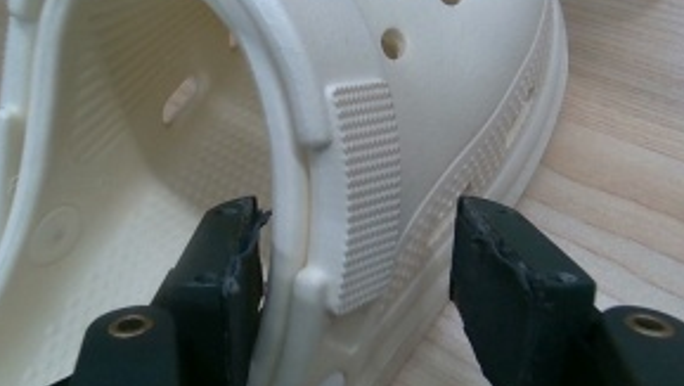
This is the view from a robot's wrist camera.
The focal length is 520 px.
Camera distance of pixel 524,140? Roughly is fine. It's 14 cm away.
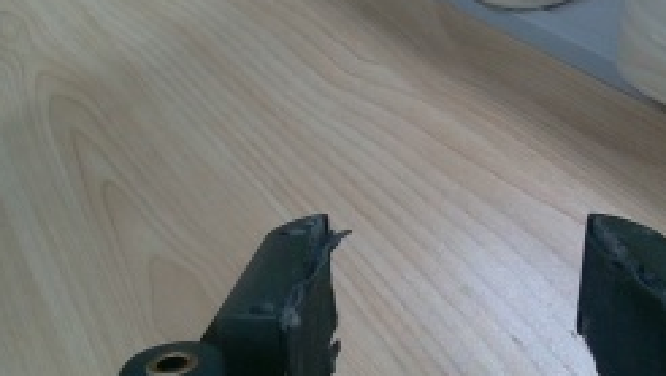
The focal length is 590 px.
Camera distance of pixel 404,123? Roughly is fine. It's 25 cm away.
